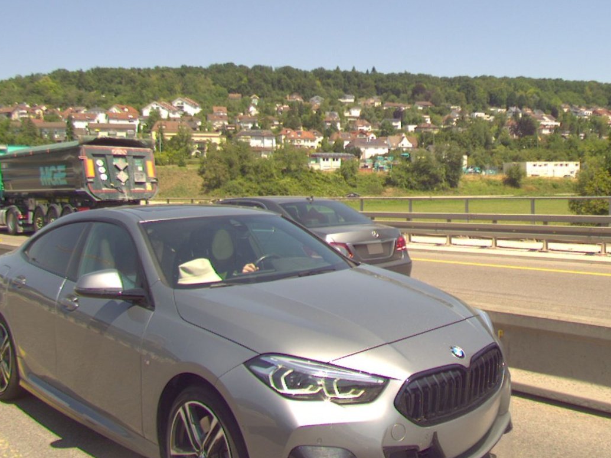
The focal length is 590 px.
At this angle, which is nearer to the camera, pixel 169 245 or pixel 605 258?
pixel 169 245

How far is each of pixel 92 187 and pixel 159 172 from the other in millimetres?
2656

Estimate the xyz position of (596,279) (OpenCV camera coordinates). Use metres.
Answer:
(4.87, 0.82, 9.47)

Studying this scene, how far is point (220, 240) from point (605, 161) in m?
52.7

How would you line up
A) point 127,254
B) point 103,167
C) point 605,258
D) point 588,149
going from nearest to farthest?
point 127,254, point 605,258, point 103,167, point 588,149

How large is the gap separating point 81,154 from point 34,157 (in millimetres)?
4006

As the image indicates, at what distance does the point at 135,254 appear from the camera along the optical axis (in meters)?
5.76

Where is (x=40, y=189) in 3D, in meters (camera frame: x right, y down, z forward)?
(-9.38, -1.43, 22.21)

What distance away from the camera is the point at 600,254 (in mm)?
12034

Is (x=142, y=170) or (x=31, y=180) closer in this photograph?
(x=142, y=170)

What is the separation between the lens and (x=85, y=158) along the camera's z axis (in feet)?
63.3

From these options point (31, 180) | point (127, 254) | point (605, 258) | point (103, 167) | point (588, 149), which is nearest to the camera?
point (127, 254)

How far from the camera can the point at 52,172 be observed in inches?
838

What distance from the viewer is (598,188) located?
45.8m

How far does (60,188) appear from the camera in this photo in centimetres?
2079

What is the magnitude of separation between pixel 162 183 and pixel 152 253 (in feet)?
50.6

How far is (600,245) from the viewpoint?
1325 cm

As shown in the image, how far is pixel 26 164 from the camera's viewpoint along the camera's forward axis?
75.4ft

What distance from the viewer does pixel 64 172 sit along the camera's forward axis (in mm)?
20609

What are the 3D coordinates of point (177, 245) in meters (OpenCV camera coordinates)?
(-1.07, 0.12, 5.22)

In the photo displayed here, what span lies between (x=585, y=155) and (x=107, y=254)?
44.7 metres

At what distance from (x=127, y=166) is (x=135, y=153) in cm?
55
